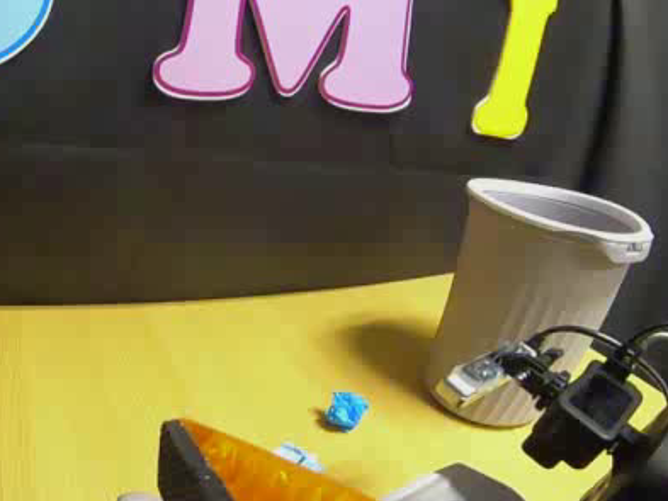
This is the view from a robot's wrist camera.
- Checking: how far is the yellow desktop @ x=0, y=396 from my camera right now?
- The yellow desktop @ x=0, y=396 has a depth from the camera of 43.2 cm.
- how far is the yellow desktop @ x=0, y=396 from the spot at x=391, y=367 in real life
- As the crow flies, the spot at x=391, y=367 to the yellow desktop @ x=0, y=396 is 45.9 cm.
- Which is farther out, the spot at x=36, y=391 or the spot at x=24, y=274?
- Measured from the camera, the farther of the spot at x=36, y=391 and the spot at x=24, y=274 is the spot at x=24, y=274.
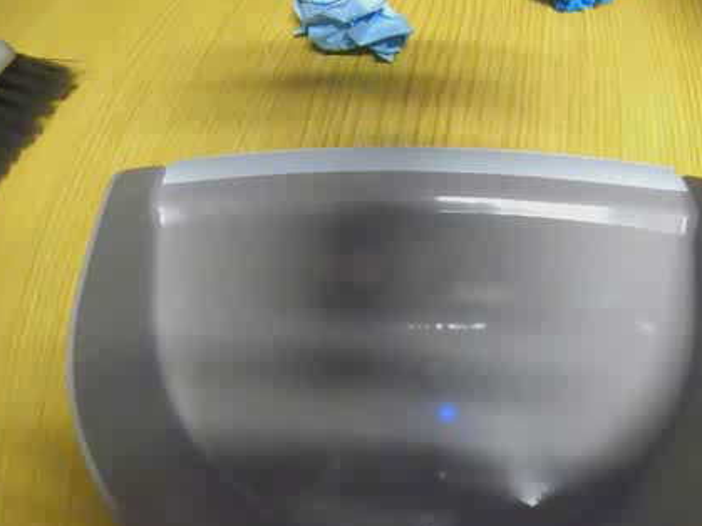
- Checking: how far is the spot at x=268, y=143 from my camera right now?
- The spot at x=268, y=143 has a depth from the camera of 20.4 cm.
- how far is the grey dustpan @ x=423, y=359 from the spot at x=268, y=143 in real life
- As the crow flies, the spot at x=268, y=143 to the grey dustpan @ x=423, y=359 is 12.0 cm.
- Which is farther out, the spot at x=647, y=342 or the spot at x=572, y=61?
- Measured from the camera, the farther of the spot at x=647, y=342 and the spot at x=572, y=61 is the spot at x=572, y=61.
